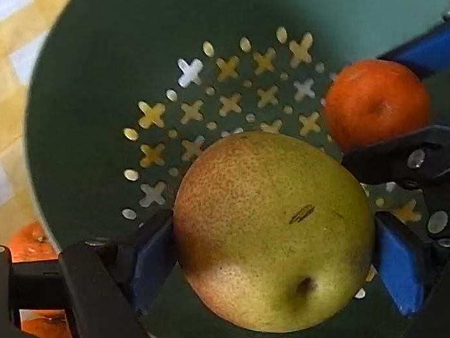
Which has fewer pixel columns between it and the image's right edge: the green colander or the pear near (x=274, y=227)? Return JSON.
Answer:
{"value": "the pear"}
If I put my fingers on the left side of the green colander, from the camera's view, are they between the green colander and the pear? Return JSON.
Answer:
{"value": "no"}
With +z pointing forward from the camera, does the green colander have the greater z coordinate compared with the pear? Return JSON.
Answer:
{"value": "yes"}
